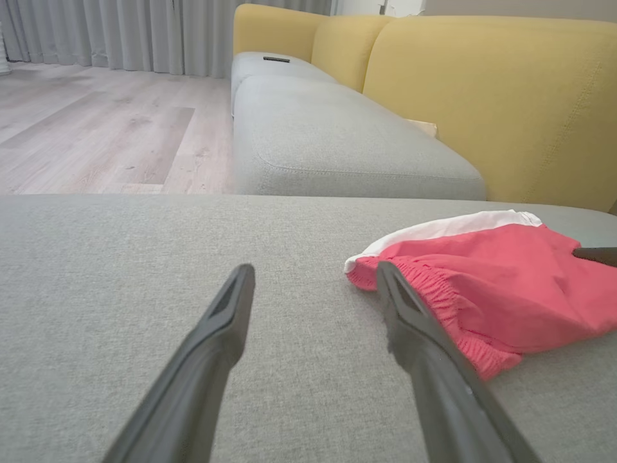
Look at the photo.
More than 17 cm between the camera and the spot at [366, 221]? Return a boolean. True
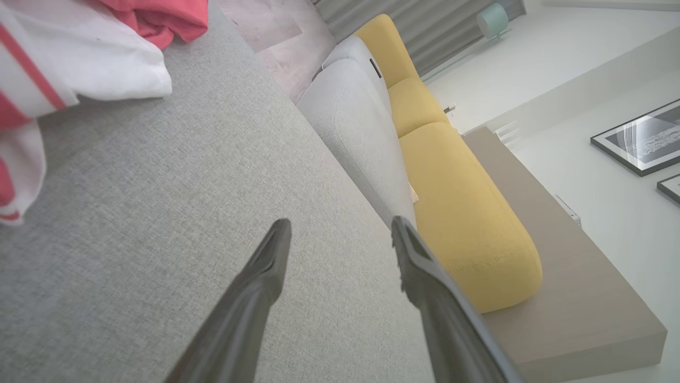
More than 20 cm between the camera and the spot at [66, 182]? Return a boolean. False
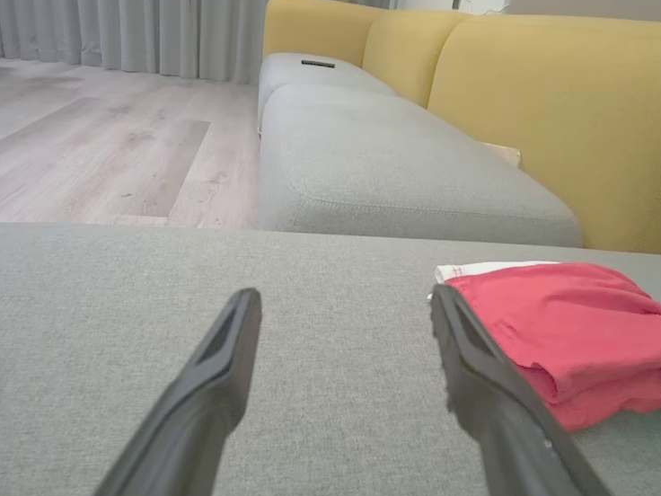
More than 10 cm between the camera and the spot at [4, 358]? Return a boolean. True
